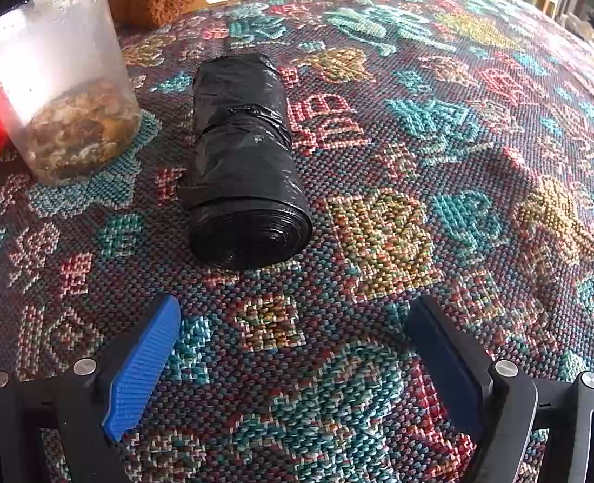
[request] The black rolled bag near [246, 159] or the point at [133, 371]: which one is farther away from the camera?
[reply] The black rolled bag near [246, 159] is the farther one.
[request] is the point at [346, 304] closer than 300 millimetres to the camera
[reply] yep
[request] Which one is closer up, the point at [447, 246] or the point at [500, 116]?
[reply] It looks like the point at [447, 246] is nearer.
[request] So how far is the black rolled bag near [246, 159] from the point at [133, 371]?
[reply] 79 millimetres or so.
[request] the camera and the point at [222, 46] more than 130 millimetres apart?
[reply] yep
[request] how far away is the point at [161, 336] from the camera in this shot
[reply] That's 99 millimetres.
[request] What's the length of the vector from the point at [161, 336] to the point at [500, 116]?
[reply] The distance is about 238 millimetres.
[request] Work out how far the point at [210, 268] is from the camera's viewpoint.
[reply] Its depth is about 133 millimetres.
